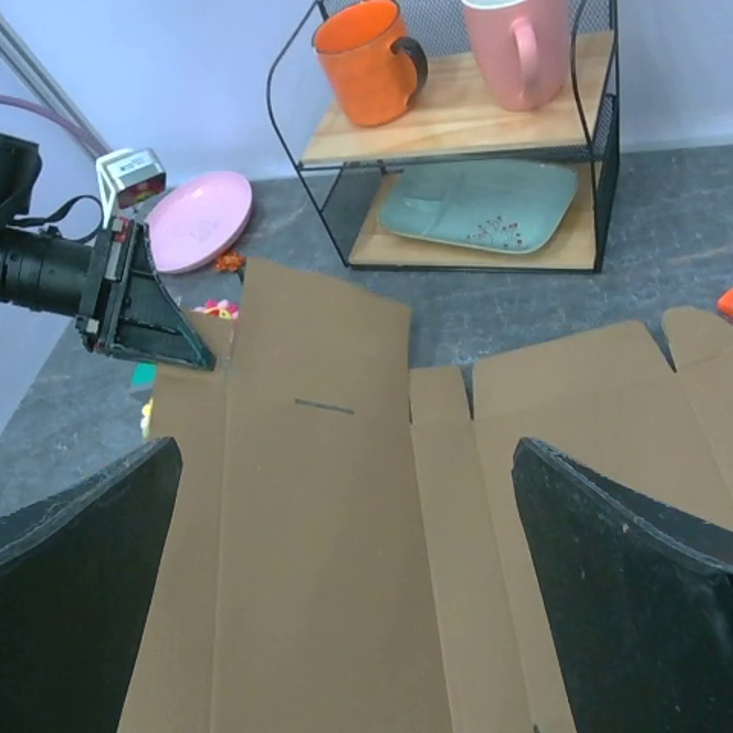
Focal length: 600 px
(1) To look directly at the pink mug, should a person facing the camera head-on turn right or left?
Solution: left
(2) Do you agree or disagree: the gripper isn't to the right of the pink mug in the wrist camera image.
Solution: agree
